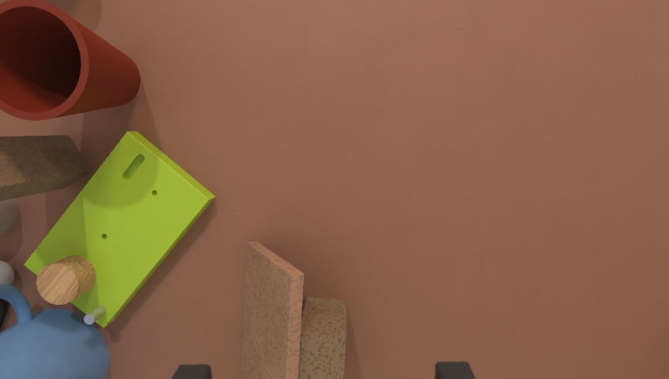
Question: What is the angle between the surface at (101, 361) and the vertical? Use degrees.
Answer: 0

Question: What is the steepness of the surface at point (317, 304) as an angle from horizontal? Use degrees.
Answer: 90

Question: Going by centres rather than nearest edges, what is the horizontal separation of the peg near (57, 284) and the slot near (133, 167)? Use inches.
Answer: 3.7

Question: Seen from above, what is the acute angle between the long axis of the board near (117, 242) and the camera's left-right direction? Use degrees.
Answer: 50

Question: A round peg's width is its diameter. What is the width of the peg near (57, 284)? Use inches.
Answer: 1.2

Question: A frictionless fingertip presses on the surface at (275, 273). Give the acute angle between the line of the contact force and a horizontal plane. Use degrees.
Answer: 32

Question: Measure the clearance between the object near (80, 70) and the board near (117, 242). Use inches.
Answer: 0.8

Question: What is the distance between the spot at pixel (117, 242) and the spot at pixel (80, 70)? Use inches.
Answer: 5.0

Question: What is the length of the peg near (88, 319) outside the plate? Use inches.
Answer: 0.7

